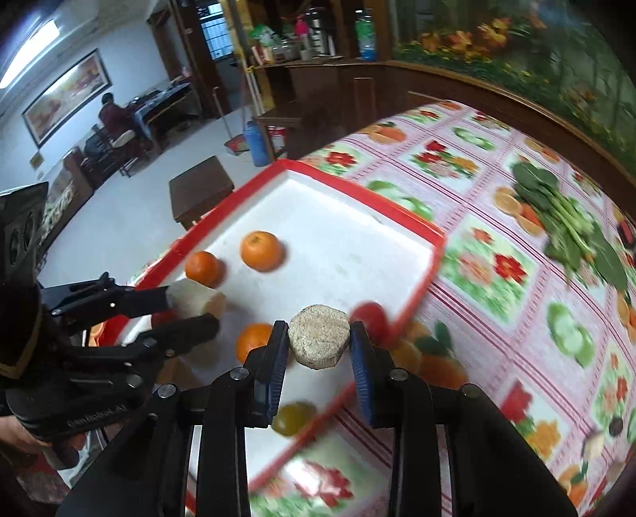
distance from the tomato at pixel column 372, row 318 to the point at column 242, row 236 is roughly 6.3 in
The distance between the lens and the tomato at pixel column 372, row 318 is 6.1 in.
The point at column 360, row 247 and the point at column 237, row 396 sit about 6.9 in from each other.
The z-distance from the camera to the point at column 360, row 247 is 8.7 in.
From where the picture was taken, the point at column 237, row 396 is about 2.7 in away.
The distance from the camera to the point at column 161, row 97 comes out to 85.6 in.
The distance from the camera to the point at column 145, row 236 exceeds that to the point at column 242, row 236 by 52.7 in.
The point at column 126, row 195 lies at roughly 83.4 in from the camera.
